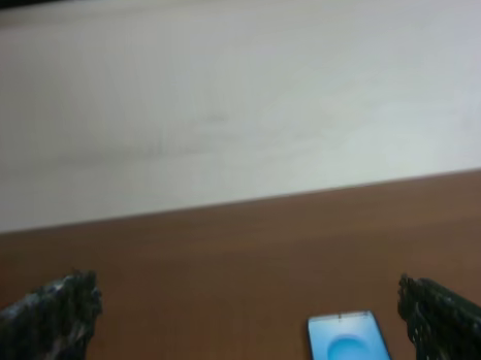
How far left or right, up or down, and forward or back must the fingertips move to reach the phone located at x=344, y=333? A rough figure will do. Reply in plain English.
Answer:
Approximately 94 millimetres to the right, 239 millimetres down and 176 millimetres forward.
